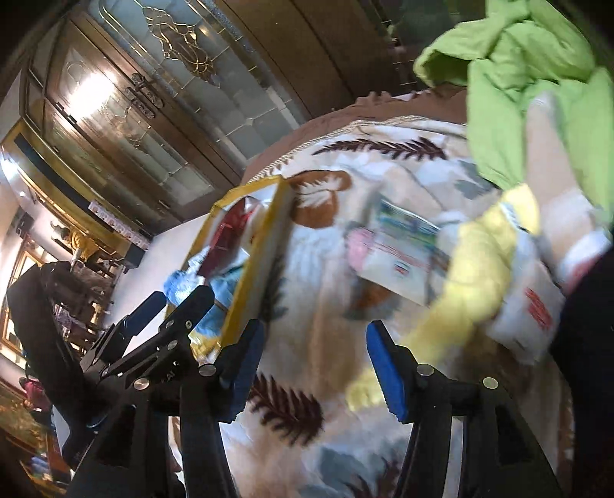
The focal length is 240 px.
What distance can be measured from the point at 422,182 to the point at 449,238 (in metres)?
0.090

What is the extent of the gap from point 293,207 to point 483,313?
288 millimetres

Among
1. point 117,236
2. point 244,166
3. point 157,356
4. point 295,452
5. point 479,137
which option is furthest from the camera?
point 117,236

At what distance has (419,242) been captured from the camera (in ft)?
0.704

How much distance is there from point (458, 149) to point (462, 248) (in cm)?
18.2

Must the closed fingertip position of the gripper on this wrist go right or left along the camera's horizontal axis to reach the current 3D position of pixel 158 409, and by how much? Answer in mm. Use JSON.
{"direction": "left", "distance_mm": 54}

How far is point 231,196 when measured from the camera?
41.2cm

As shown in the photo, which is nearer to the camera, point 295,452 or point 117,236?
point 295,452

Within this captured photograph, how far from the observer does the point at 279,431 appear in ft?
0.644

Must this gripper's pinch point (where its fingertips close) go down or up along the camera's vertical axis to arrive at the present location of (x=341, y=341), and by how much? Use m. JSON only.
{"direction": "down", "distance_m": 0.039}

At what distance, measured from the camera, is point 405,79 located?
60.8 cm

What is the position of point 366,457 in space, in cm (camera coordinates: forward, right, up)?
(14.9, 4.7, -16.9)

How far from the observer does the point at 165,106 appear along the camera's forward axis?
83.4 cm

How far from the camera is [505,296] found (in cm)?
13.2

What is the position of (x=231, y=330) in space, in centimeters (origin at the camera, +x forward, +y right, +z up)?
(24.2, -8.8, -7.5)

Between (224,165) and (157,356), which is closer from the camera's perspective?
(157,356)

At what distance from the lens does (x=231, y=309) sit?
0.801 feet

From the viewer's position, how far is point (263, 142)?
104.0cm

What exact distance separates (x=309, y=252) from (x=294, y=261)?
0.023 m

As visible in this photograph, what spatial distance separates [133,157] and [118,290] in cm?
193.8

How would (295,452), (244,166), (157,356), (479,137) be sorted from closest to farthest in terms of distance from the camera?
(157,356), (295,452), (479,137), (244,166)

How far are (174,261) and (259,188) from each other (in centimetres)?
156.4

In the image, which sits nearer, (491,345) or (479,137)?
(491,345)

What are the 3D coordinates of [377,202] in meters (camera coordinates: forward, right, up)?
(0.271, 0.079, 0.072)

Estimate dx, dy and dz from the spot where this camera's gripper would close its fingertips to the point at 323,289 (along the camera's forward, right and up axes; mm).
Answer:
(117, 10, 8)

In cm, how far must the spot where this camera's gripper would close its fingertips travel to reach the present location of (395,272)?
10.4

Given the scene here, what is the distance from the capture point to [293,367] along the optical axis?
0.752 ft
